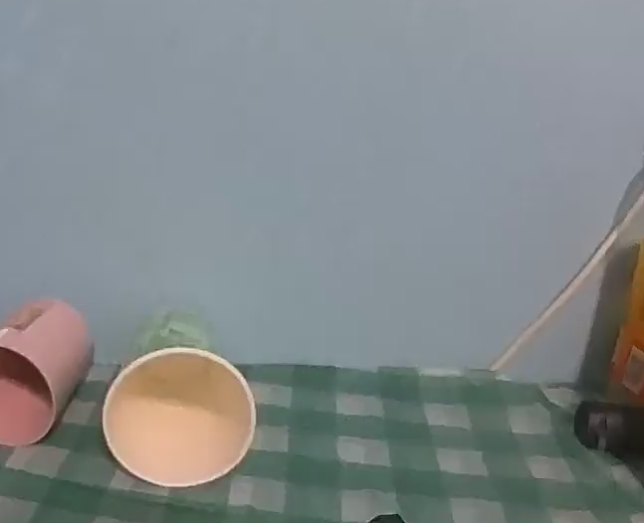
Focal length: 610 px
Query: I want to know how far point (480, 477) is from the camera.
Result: ~37.9 cm
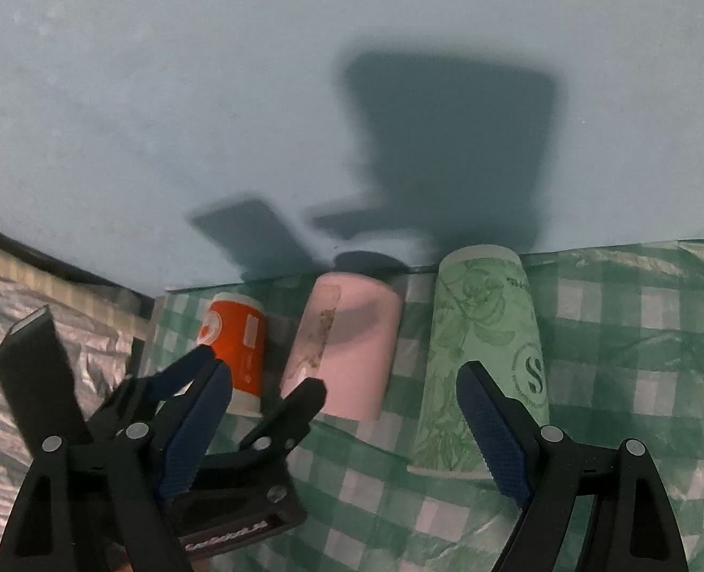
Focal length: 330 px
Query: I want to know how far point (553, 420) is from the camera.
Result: ~17.7 cm
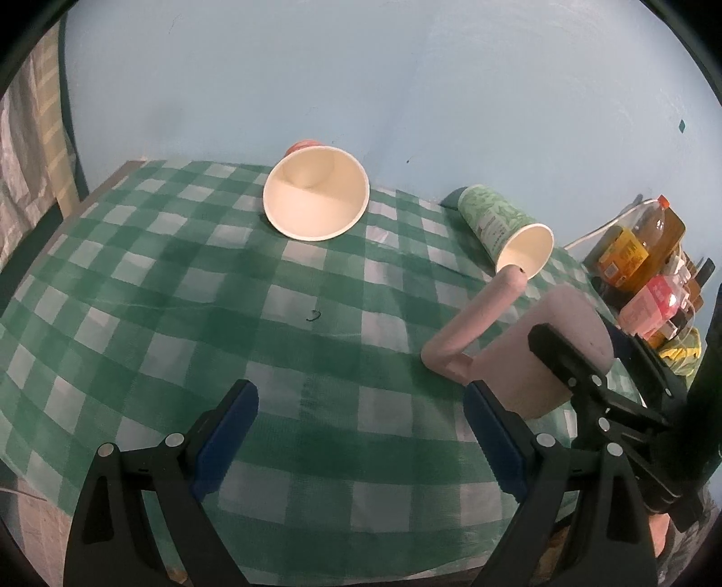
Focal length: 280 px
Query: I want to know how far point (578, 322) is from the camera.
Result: ~12.2 cm
